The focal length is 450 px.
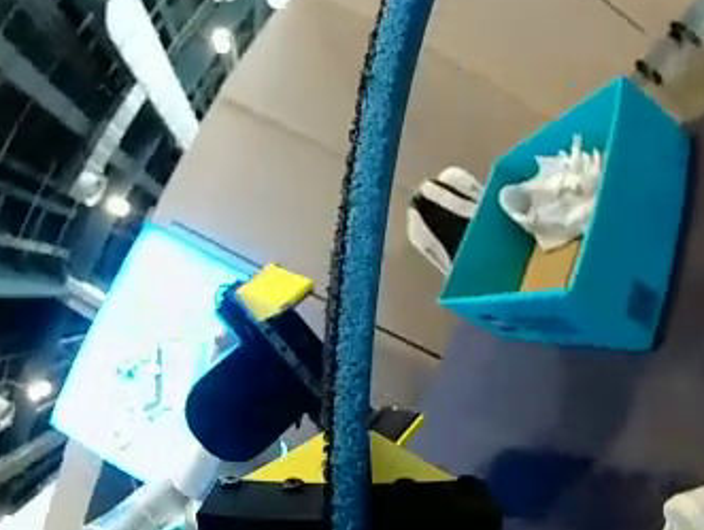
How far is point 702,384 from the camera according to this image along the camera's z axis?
31.9cm

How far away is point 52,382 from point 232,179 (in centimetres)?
554.1

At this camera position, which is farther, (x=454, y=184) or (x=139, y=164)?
(x=139, y=164)

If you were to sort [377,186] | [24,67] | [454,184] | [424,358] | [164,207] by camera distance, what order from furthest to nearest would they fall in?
[24,67] > [424,358] > [164,207] > [454,184] > [377,186]

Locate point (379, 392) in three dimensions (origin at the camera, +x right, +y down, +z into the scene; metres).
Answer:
(0.134, 0.616, 2.104)

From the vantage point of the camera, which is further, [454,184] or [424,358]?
[424,358]

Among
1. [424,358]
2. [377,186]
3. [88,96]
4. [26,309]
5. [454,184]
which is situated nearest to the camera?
[377,186]

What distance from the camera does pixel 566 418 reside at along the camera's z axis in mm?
497

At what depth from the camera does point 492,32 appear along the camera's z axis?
2.045 metres

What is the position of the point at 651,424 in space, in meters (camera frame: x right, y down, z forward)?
(0.304, 0.160, 0.359)

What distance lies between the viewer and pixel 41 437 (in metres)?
5.288

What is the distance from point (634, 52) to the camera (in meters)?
1.797

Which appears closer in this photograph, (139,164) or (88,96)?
(88,96)

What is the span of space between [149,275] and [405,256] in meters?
1.184

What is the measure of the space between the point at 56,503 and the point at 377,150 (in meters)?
3.113

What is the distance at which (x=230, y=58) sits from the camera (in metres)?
5.714

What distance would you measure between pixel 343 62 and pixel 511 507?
2148 mm

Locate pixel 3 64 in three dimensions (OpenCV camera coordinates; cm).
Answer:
(-350.9, -202.9, 315.5)

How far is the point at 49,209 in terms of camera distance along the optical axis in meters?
5.037

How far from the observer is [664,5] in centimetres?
150.7

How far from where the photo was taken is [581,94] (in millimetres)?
2136

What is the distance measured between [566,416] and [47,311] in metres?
6.825

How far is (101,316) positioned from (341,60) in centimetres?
168.6
